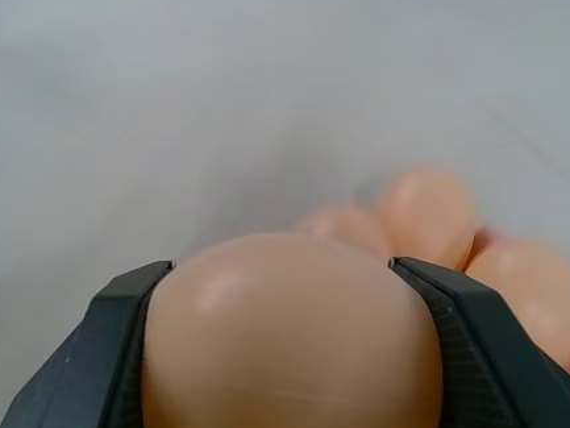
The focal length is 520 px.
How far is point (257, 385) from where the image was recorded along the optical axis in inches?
2.60

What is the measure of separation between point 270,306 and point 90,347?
0.02 metres

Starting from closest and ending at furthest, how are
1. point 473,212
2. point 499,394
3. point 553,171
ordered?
point 499,394
point 473,212
point 553,171

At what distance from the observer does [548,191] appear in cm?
26.2

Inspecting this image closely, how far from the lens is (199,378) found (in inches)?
2.62

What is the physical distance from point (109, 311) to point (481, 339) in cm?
5.1

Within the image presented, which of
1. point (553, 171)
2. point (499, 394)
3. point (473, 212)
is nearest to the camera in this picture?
point (499, 394)

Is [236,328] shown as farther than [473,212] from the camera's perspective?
No

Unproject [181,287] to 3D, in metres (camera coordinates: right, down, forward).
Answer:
(-0.015, 0.011, 0.075)

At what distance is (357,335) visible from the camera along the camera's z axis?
0.231 feet

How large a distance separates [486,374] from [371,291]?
0.062 ft

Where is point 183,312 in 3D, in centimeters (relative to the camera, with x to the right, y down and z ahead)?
(-1.4, 1.4, 7.1)

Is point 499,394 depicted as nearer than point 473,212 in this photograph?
Yes

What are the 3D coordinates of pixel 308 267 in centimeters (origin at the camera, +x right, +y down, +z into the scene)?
(0.3, 0.8, 7.5)

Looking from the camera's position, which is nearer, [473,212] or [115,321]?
[115,321]

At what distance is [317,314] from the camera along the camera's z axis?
7.0 cm

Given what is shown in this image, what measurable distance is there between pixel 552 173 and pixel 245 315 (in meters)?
0.25

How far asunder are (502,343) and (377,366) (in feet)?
0.05

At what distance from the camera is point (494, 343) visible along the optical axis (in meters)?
0.07

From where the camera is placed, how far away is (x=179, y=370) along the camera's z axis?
0.221ft

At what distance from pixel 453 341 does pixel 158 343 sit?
40 millimetres

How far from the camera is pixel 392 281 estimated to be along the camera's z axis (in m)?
0.08

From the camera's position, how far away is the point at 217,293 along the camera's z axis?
2.82 inches
